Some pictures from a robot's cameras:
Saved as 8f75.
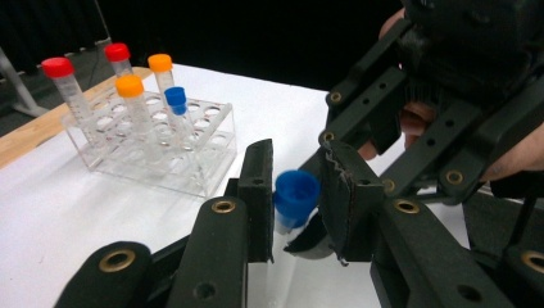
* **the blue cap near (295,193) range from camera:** 10.8 centimeters
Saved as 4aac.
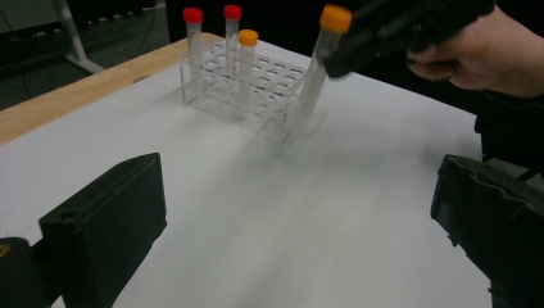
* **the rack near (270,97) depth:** 33.4 centimeters
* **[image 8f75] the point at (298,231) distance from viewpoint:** 11.9 centimeters
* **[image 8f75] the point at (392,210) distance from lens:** 6.7 centimeters
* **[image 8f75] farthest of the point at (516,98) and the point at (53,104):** the point at (53,104)
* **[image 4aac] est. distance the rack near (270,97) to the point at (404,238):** 21.2 centimeters
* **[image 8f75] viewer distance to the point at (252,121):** 40.4 centimeters
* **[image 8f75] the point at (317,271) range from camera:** 23.7 centimeters
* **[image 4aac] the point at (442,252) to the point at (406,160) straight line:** 13.0 centimeters
